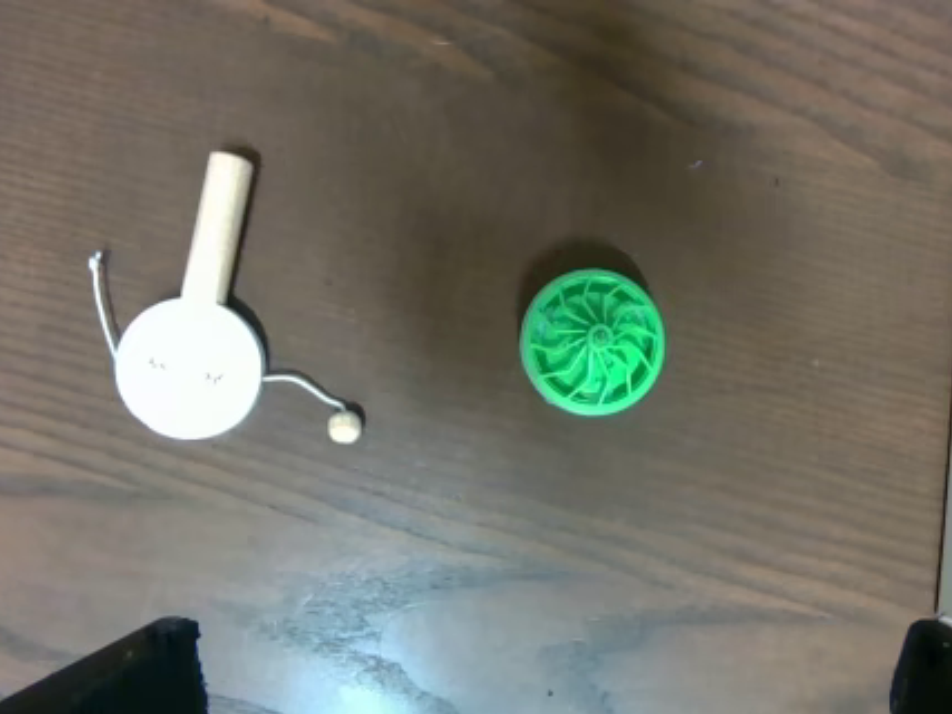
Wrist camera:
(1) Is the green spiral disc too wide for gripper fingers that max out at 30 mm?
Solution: yes
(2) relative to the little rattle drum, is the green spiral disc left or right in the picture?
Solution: right
